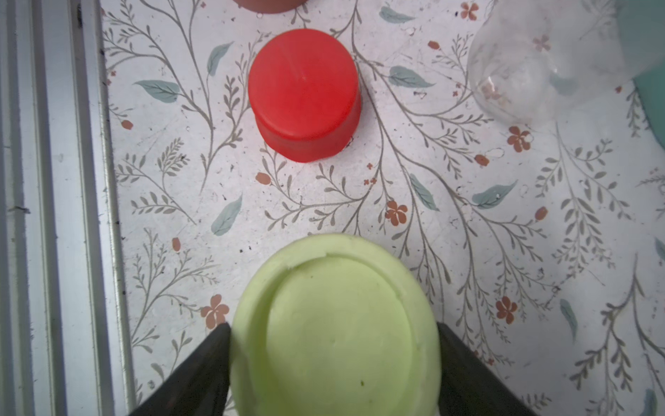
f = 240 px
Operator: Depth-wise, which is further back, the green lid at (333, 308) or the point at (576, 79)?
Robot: point at (576, 79)
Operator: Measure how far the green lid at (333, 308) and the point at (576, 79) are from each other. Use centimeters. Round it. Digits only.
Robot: 22
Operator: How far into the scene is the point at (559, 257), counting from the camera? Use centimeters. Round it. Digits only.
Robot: 15
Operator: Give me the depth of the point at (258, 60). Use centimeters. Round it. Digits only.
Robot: 14
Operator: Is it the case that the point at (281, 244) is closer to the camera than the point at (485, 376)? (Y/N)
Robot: N
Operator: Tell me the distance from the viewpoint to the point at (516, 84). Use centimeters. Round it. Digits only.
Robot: 16
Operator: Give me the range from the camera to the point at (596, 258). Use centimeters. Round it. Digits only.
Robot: 15
